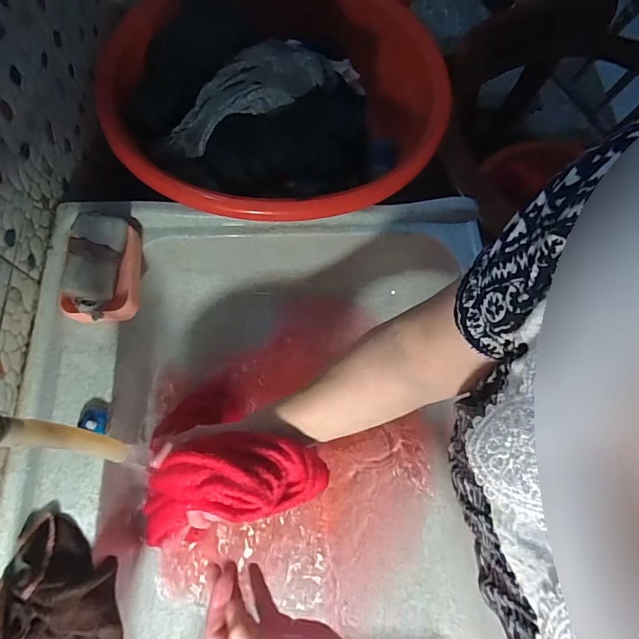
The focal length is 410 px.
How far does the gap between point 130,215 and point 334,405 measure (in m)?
0.356

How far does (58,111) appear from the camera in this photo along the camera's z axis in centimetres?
49.5

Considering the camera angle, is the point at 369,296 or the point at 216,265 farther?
the point at 369,296

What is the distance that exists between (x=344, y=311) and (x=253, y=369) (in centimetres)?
18.1

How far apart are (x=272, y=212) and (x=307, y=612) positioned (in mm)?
537

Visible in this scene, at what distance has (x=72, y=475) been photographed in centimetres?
44.0

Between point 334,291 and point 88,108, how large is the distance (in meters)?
0.490

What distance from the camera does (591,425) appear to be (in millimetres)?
219

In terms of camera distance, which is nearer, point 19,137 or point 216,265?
point 19,137

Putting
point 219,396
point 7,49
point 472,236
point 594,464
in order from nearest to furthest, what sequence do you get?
point 594,464 < point 7,49 < point 472,236 < point 219,396

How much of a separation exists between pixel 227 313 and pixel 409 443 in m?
0.351

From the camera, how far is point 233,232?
538 millimetres

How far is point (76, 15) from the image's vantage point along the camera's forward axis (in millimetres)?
546

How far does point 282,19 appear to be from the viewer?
668 millimetres

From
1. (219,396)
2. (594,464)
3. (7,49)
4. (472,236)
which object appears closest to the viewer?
(594,464)

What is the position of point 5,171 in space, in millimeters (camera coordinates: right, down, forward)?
(-336, -158, 388)

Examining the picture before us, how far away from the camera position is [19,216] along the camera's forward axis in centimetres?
41.6

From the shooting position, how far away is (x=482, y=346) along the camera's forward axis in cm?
30.5

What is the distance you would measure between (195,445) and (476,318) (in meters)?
0.308

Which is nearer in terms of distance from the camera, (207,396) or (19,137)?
(19,137)

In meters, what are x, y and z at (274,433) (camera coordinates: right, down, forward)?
(-0.051, 0.117, 0.442)

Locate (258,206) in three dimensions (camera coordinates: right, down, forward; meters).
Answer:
(-0.081, -0.148, 0.510)

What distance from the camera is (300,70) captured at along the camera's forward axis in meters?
0.522
